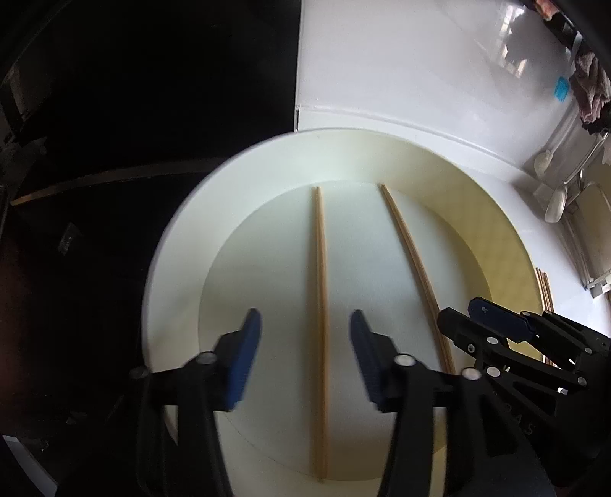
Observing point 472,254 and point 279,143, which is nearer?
point 279,143

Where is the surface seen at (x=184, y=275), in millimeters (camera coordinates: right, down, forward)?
(-80, 13, 140)

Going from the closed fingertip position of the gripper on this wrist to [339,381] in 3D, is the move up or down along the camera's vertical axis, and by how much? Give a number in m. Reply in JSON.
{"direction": "down", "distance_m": 0.050}

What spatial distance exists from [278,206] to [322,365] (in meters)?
0.14

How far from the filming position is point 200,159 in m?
0.25

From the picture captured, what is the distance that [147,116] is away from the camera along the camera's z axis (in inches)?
7.25

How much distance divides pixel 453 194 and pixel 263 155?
0.590 feet

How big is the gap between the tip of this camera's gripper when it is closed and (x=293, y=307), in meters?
0.04

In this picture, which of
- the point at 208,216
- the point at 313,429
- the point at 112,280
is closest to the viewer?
the point at 313,429

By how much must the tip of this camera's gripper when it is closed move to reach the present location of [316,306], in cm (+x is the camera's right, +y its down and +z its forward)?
(0.8, 0.1, 3.5)

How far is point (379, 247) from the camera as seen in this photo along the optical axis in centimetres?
19.3

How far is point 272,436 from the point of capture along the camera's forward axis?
121mm

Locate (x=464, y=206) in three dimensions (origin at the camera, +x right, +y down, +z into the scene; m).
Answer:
(0.157, -0.049, 0.190)

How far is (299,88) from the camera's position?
24.8 cm

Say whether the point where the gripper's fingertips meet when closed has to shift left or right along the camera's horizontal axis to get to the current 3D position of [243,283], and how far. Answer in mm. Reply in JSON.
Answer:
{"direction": "left", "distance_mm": 46}

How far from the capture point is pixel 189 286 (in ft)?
0.48

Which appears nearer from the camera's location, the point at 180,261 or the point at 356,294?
the point at 180,261

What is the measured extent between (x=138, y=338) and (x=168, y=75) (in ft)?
0.81

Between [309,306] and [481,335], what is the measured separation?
0.12m

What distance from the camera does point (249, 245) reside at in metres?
0.18

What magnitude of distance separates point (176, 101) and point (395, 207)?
249mm

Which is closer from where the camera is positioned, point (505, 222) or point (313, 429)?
point (313, 429)

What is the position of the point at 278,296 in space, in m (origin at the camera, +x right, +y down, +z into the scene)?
(-0.019, 0.029, 0.167)

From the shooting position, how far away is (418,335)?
0.525 ft

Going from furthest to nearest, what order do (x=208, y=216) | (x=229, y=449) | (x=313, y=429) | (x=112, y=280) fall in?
1. (x=112, y=280)
2. (x=208, y=216)
3. (x=313, y=429)
4. (x=229, y=449)

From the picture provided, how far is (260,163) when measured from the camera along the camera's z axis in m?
0.17

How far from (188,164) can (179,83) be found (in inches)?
4.25
